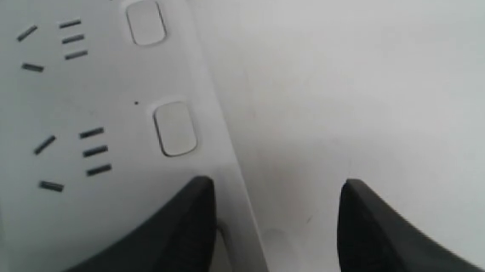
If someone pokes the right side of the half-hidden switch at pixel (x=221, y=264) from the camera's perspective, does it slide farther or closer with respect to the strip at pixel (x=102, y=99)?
closer

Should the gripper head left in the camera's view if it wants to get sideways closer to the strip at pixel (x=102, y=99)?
yes

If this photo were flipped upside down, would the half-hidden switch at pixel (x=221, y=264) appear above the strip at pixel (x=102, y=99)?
yes

